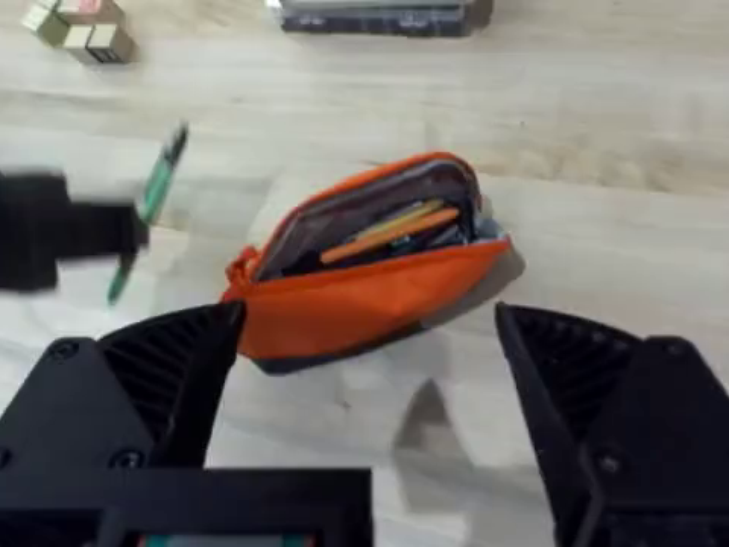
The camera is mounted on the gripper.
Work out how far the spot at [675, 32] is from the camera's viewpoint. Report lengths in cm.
The depth is 46.3 centimeters.
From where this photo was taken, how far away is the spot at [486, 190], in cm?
The depth is 46.4 centimeters.
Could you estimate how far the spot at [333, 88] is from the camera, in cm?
It's about 53.7 centimeters away.
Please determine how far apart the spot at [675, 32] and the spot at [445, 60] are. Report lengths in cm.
I get 19.2 centimeters.
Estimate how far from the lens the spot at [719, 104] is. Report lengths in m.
0.436 meters.
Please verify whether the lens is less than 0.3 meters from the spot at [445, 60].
No.
